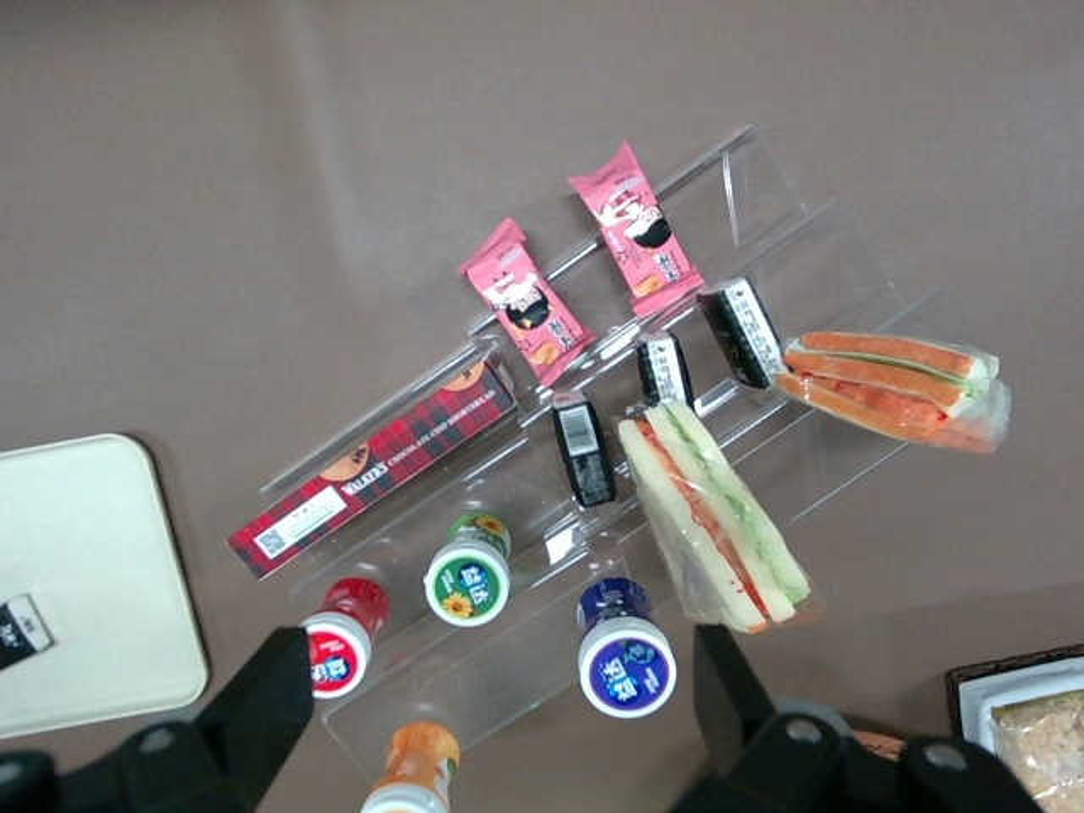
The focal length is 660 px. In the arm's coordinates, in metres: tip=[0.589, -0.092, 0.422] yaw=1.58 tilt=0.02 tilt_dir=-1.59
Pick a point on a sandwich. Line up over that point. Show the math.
Sandwich: pixel (890, 387)
Going straight down, the gripper lands at: (551, 408)
Gap right in the image ~ 0.188 m
Gap up in the image ~ 0.034 m
Image right, in the arm's axes = (cos(yaw), sin(yaw)) = (cos(1.58), sin(1.58)) = (-0.009, 1.000)
Image up, in the arm's axes = (-sin(yaw), cos(yaw)) = (-1.000, -0.009)
Move = gap right * image right + gap up * image up = 0.188 * (-0.009, 1.000) + 0.034 * (-1.000, -0.009) = (-0.036, 0.188) m
Goal = tip + move = (0.589, -0.092) + (-0.036, 0.188) = (0.553, 0.096) m
Length of the move = sqrt((-0.036)**2 + 0.188**2) = 0.191 m
Lined up before moving (within 0.02 m)? 0.191 >= 0.02, so no
